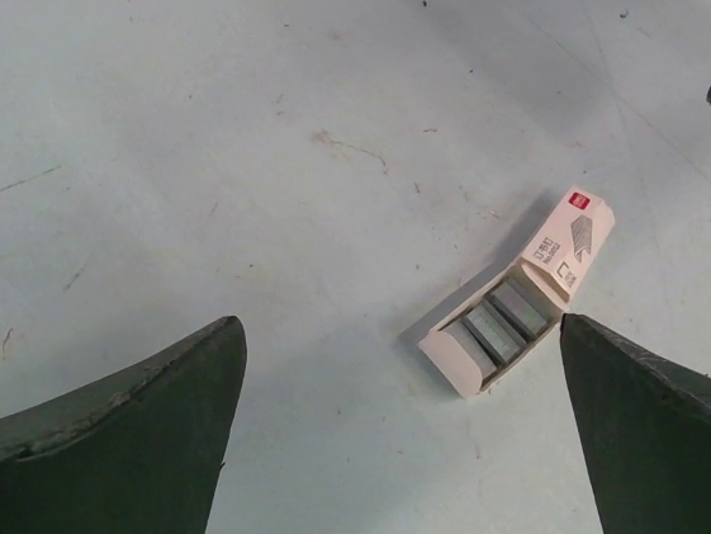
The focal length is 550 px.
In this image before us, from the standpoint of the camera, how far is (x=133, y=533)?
9.3 cm

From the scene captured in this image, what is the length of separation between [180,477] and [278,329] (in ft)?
0.37

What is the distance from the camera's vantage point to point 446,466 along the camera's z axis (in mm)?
205

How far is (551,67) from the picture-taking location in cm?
31.3

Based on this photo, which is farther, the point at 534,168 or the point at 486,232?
the point at 534,168

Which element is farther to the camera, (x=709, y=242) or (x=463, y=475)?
(x=709, y=242)

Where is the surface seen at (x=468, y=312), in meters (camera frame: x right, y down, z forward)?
(0.049, 0.020, 0.231)

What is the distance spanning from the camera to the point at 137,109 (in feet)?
0.84

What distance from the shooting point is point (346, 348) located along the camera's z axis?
0.724 feet

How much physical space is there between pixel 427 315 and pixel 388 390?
1.46 inches

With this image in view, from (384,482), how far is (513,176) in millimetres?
161

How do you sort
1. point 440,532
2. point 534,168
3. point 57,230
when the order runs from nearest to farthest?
point 440,532 → point 57,230 → point 534,168

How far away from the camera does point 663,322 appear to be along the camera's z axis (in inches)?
9.70

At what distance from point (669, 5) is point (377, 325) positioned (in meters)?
0.33

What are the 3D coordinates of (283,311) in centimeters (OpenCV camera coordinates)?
(-2.9, 1.8, 22.4)

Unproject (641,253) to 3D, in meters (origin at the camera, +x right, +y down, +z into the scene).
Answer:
(0.145, -0.007, 0.263)

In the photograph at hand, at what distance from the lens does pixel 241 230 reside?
237 millimetres

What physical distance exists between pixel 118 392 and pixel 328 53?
0.24 meters

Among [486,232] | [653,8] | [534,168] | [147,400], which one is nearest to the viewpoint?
[147,400]

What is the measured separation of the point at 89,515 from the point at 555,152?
26.7 cm

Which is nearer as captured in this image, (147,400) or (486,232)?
(147,400)

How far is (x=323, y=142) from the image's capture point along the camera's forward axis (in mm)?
264

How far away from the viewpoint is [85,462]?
8.0cm
